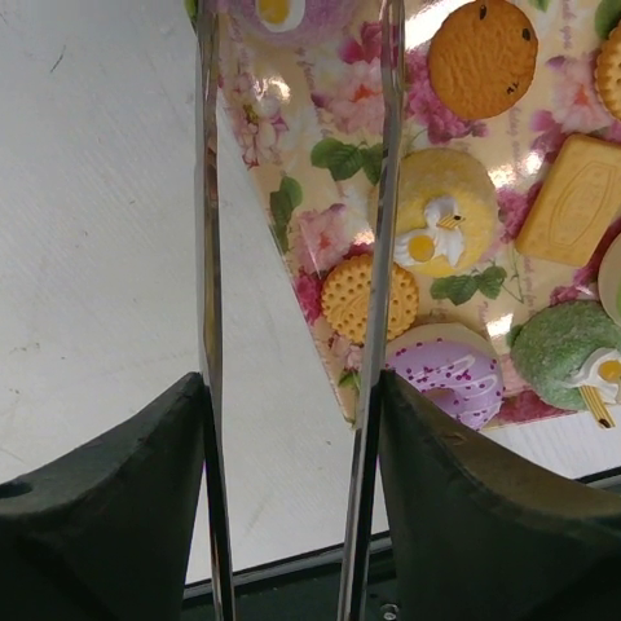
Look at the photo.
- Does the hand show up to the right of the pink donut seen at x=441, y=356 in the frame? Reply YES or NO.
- NO
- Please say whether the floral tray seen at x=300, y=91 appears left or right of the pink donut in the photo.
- Left
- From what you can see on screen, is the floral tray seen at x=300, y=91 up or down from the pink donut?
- Up
